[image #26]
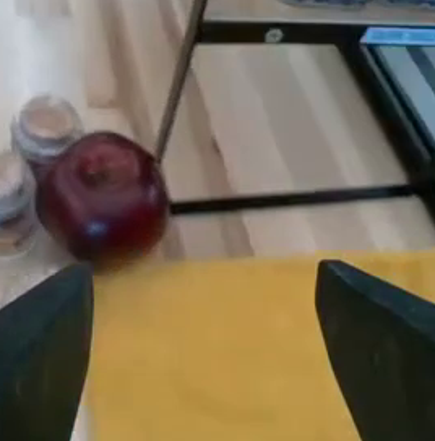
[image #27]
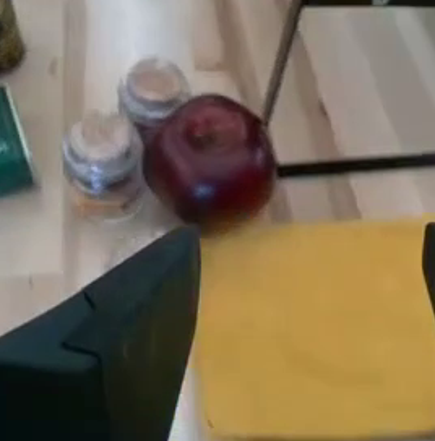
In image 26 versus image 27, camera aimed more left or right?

Right.

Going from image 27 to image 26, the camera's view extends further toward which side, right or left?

Right.

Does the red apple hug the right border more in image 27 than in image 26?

Yes.

